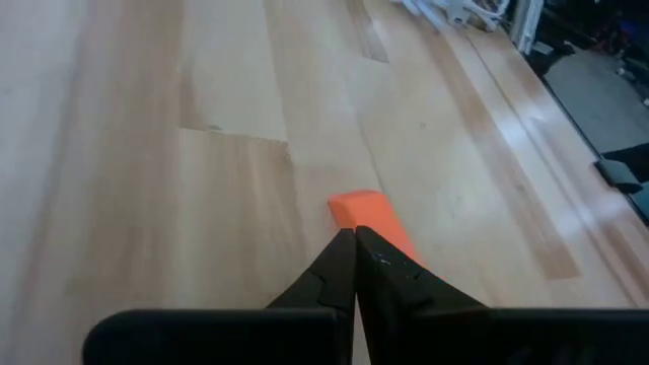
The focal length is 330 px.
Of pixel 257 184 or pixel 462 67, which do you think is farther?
pixel 462 67

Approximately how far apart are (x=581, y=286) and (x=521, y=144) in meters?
0.11

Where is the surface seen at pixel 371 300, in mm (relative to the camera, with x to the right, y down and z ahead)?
(11, 28, 81)

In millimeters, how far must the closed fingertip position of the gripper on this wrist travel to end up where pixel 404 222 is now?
45

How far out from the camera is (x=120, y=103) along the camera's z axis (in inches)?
4.43

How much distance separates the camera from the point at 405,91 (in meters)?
0.20

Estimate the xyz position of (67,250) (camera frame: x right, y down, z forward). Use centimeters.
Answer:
(-6.8, 1.7, 8.5)

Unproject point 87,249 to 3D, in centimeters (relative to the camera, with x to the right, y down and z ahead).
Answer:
(-6.4, 1.7, 8.7)

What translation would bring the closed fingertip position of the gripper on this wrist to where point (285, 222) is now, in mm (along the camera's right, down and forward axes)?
(-25, -6, 10)

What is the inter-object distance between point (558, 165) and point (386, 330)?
10.32 inches

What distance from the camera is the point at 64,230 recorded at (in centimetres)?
8.7

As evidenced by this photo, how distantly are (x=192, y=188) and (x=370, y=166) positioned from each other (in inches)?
3.20

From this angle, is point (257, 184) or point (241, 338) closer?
point (241, 338)

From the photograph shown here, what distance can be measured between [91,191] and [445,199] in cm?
15.0

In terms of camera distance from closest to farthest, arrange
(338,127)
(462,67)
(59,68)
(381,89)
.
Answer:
(59,68) → (338,127) → (381,89) → (462,67)

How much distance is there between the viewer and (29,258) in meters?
0.08

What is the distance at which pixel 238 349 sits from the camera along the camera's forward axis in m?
0.04

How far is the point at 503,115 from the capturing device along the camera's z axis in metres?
0.26

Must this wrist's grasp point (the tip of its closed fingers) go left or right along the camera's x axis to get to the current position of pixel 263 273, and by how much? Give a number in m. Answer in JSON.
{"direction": "left", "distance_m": 0.031}

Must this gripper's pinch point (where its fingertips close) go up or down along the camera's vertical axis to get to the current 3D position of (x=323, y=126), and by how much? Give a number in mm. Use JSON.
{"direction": "up", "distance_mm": 47}

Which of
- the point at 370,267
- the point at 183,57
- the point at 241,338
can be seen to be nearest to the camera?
the point at 241,338

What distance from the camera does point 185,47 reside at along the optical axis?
139mm

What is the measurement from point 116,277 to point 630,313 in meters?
0.10

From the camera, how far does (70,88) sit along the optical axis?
0.351 ft

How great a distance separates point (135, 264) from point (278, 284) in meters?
0.04

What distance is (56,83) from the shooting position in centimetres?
10.5

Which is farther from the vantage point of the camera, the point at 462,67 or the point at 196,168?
the point at 462,67
